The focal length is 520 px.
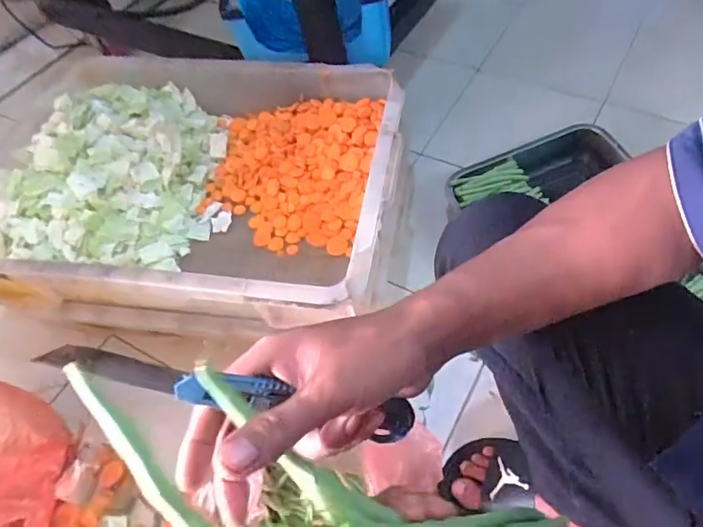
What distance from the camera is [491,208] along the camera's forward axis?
1.483 ft

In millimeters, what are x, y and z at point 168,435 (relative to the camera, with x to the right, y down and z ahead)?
(-295, 279, 909)

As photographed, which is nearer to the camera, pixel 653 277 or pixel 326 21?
pixel 653 277

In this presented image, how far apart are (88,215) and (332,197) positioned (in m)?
0.37

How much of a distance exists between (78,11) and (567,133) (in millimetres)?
1077

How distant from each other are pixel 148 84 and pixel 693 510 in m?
1.05

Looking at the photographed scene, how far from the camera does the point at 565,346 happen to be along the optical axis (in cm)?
42.7

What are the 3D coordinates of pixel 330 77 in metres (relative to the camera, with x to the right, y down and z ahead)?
(-0.034, -0.329, 0.901)

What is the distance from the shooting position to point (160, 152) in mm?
927

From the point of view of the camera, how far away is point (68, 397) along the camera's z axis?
882mm

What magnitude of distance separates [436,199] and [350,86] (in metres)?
0.36

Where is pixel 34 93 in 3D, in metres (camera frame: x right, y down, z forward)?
(-0.830, -0.455, 1.445)

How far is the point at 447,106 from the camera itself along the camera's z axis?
1.28m

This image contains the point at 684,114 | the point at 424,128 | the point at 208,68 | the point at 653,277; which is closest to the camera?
the point at 653,277

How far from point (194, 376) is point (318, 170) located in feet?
2.07

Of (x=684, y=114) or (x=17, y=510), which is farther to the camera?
(x=684, y=114)

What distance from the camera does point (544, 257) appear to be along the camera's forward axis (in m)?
0.32

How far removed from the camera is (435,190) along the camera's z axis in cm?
116.5

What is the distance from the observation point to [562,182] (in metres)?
0.97

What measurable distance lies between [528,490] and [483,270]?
0.46 metres

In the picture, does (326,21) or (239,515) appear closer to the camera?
(239,515)

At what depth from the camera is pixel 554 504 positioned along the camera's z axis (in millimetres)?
606

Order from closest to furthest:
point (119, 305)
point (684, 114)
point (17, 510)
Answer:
point (17, 510) → point (119, 305) → point (684, 114)
